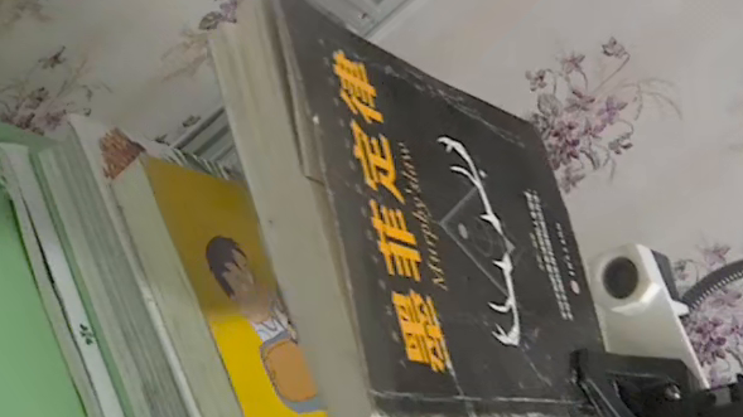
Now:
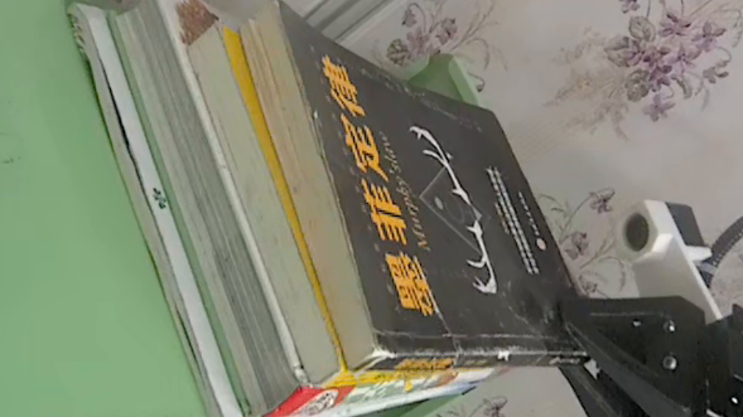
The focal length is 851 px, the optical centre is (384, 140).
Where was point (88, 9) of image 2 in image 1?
[10, 147]
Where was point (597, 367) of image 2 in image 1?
moved
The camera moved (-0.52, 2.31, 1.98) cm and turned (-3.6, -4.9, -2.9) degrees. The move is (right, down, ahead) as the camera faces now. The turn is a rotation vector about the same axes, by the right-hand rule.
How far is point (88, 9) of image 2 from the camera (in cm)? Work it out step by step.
In image 1: (10, 147)
Lens distortion: small, but non-square pixels can throw off triangulation
Depth by eye ≈ 36.0 cm
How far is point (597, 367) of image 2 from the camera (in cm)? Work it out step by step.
In image 1: it moved, so can't triangulate
Depth by eye ≈ 46.1 cm
